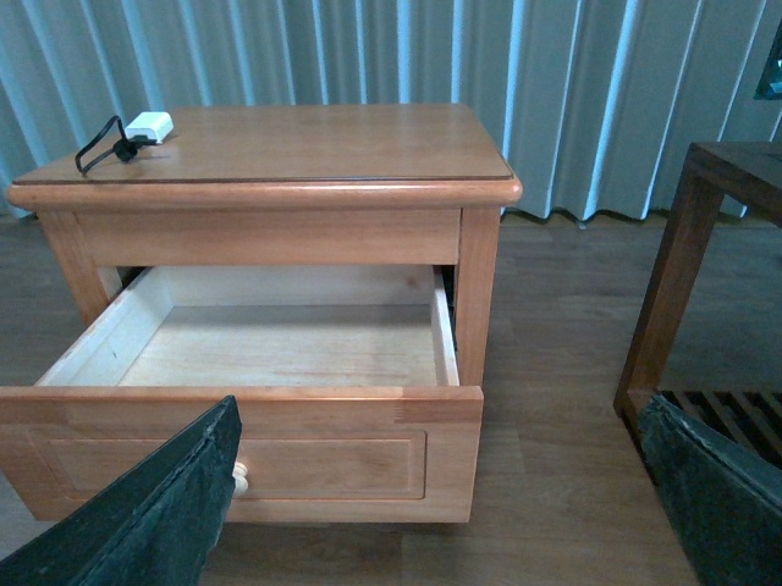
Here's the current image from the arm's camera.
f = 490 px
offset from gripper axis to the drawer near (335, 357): left 71 millimetres, then down 253 millimetres
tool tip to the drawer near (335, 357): 441 millimetres
